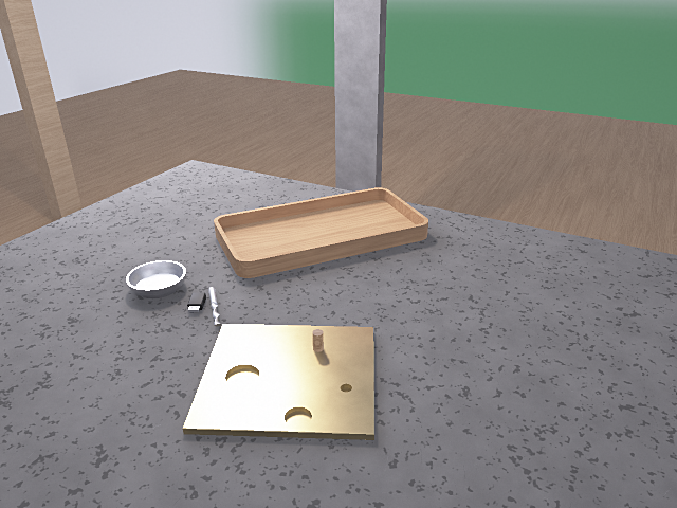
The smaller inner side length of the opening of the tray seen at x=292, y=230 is 16.2 centimeters.
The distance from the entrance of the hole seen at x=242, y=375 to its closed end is 0.7 centimeters.
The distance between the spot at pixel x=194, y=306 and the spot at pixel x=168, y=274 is 10.5 centimeters.
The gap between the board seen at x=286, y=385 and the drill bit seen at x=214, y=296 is 0.4 centimeters.
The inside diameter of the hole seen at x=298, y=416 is 2.8 centimeters.
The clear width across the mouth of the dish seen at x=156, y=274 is 7.5 centimeters.
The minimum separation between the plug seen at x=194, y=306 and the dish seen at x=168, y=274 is 2.5 centimeters.
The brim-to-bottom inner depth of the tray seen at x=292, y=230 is 2.2 centimeters.
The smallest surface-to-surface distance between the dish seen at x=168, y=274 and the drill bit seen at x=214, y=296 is 3.8 centimeters.
